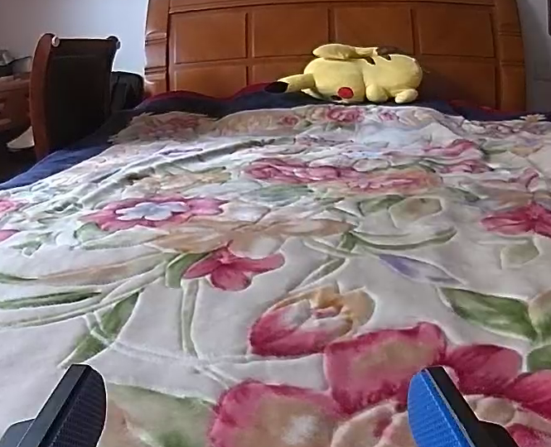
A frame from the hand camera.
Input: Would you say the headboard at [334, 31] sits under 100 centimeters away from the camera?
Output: No
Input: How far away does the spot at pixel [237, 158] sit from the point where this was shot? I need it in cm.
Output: Roughly 111.2 centimeters
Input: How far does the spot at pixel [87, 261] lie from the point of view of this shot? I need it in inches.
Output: Roughly 22.5 inches
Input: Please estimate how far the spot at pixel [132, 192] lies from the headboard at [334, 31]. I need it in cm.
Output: Roughly 114.4 centimeters
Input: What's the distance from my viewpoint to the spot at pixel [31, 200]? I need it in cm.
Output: Roughly 85.7 centimeters
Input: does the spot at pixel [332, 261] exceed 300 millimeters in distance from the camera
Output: Yes
